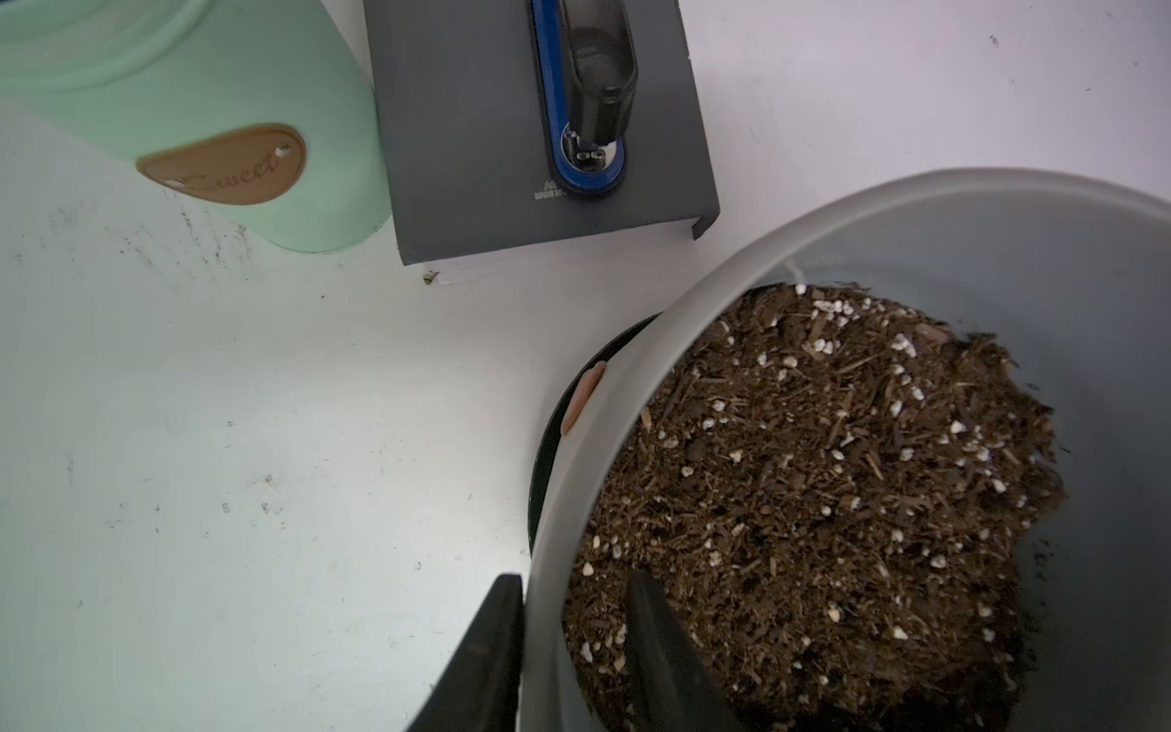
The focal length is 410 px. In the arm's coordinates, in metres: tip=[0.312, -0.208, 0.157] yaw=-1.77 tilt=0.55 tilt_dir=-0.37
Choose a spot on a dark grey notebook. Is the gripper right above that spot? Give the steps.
Dark grey notebook: pixel (455, 126)
Spot straight below the gripper: (553, 470)
Gap right in the image ≈ -0.053 m
Gap up in the image ≈ 0.176 m
Image right, in the arm's axes = (cos(yaw), sin(yaw)) = (cos(-1.77), sin(-1.77)) = (-0.198, -0.980)
Image up, in the arm's axes = (-sin(yaw), cos(yaw)) = (0.980, -0.198)
Move = gap right * image right + gap up * image up = -0.053 * (-0.198, -0.980) + 0.176 * (0.980, -0.198) = (0.183, 0.017) m
Target = tip + move = (0.312, -0.208) + (0.183, 0.017) = (0.495, -0.191) m
Length of the move = sqrt(0.183^2 + 0.017^2) = 0.184 m
Lined up (within 0.02 m)? 0.184 >= 0.02, so no
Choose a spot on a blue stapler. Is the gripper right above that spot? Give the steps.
Blue stapler: pixel (587, 96)
Spot straight below the gripper: (553, 470)
Gap right in the image ≈ 0.010 m
Gap up in the image ≈ 0.157 m
Image right, in the arm's axes = (cos(yaw), sin(yaw)) = (cos(-1.77), sin(-1.77)) = (-0.198, -0.980)
Image up, in the arm's axes = (-sin(yaw), cos(yaw)) = (0.980, -0.198)
Move = gap right * image right + gap up * image up = 0.010 * (-0.198, -0.980) + 0.157 * (0.980, -0.198) = (0.152, -0.041) m
Target = tip + move = (0.312, -0.208) + (0.152, -0.041) = (0.464, -0.249) m
Length of the move = sqrt(0.152^2 + (-0.041)^2) = 0.157 m
Lined up (within 0.02 m)? 0.157 >= 0.02, so no
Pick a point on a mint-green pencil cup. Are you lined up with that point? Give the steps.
Mint-green pencil cup: pixel (190, 126)
Spot straight below the gripper: (553, 470)
Gap right in the image ≈ -0.129 m
Gap up in the image ≈ 0.130 m
Image right, in the arm's axes = (cos(yaw), sin(yaw)) = (cos(-1.77), sin(-1.77)) = (-0.198, -0.980)
Image up, in the arm's axes = (-sin(yaw), cos(yaw)) = (0.980, -0.198)
Move = gap right * image right + gap up * image up = -0.129 * (-0.198, -0.980) + 0.130 * (0.980, -0.198) = (0.153, 0.101) m
Target = tip + move = (0.312, -0.208) + (0.153, 0.101) = (0.465, -0.107) m
Length of the move = sqrt(0.153^2 + 0.101^2) = 0.183 m
Lined up (within 0.02 m)? 0.183 >= 0.02, so no
